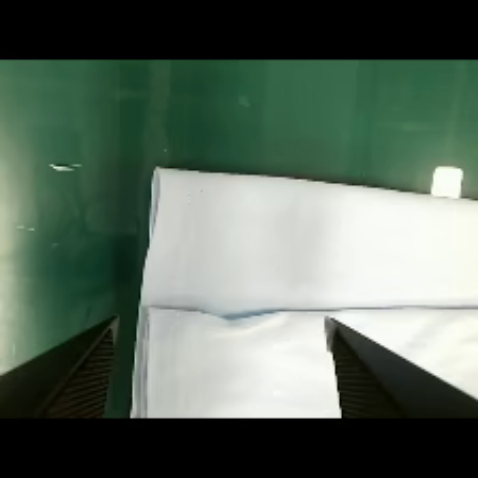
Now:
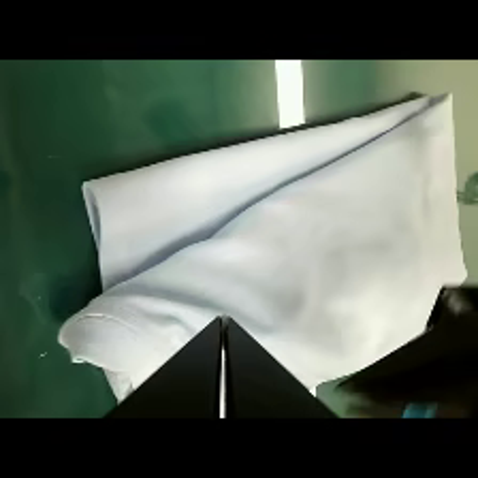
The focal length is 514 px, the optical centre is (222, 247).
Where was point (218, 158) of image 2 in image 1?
[329, 195]
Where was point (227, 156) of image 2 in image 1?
[340, 196]
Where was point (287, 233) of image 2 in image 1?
[393, 311]
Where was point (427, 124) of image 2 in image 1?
out of view
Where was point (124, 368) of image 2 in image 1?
[158, 401]
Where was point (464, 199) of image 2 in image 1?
out of view
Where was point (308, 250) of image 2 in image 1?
[416, 342]
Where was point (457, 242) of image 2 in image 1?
out of view
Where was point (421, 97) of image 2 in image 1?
out of view
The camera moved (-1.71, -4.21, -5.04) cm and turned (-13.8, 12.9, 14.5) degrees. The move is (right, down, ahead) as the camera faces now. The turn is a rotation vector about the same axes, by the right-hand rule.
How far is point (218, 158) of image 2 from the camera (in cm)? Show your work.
Match in image 1: (329, 195)
Lens distortion: small
Without the rotation = (329, 195) rotated by (13.8, -12.9, -14.5) degrees = (182, 55)
Shift in y = 55 - 158 = -103 px
Pixels from centre = 55 - 247 = -192 px
Depth = (focal length × move down - pixels from centre × move ahead) / shift = (514 × (-4.21) - (-192) × (-5.04)) / (-103) = (-2163.94 - 967.68) / (-103) = -3131.62 / (-103) = 30.4 cm
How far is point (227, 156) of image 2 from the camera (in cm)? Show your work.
Match in image 1: (340, 196)
Lens distortion: small
Without the rotation = (340, 196) rotated by (13.8, -12.9, -14.5) degrees = (193, 54)
Shift in y = 54 - 156 = -102 px
Pixels from centre = 54 - 247 = -193 px
Depth = (focal length × move down - pixels from centre × move ahead) / shift = (514 × (-4.21) - (-193) × (-5.04)) / (-102) = (-2163.94 - 972.72) / (-102) = -3136.66 / (-102) = 30.8 cm
